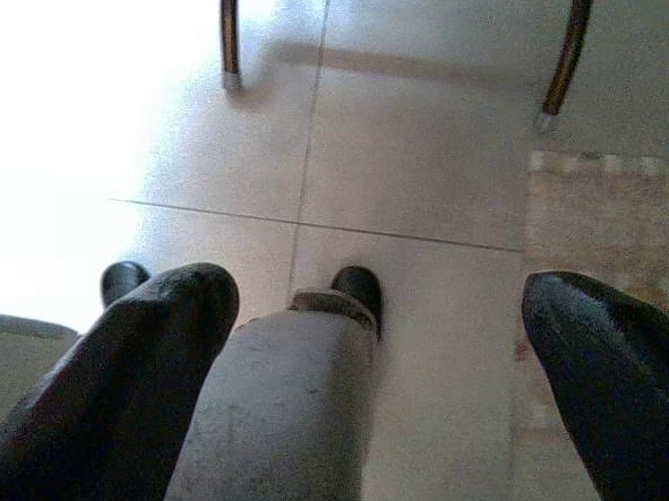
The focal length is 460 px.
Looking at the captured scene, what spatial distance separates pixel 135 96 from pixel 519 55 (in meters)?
0.517

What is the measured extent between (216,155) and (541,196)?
437 mm

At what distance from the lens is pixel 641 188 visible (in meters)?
0.597

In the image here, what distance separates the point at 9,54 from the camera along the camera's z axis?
2.056 ft

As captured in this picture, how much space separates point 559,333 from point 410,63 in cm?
57.8

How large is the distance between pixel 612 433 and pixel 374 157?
55.3 cm

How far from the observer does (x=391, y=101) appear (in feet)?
1.968

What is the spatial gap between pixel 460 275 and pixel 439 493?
11.43 inches

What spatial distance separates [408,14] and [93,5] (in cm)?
42.8

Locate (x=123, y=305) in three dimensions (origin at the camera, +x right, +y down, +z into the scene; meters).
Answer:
(-0.033, 0.009, 0.074)

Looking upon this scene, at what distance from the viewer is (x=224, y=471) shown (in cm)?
10.3

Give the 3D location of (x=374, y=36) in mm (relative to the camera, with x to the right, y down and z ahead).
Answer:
(53, -285, 599)

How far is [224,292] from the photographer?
0.098 meters

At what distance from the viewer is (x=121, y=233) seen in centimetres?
61.9

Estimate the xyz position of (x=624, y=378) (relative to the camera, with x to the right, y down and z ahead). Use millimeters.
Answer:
(44, 19, 69)

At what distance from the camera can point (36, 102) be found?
62.5 centimetres

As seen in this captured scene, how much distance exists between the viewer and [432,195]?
1.978ft

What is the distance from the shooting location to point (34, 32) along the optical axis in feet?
2.049
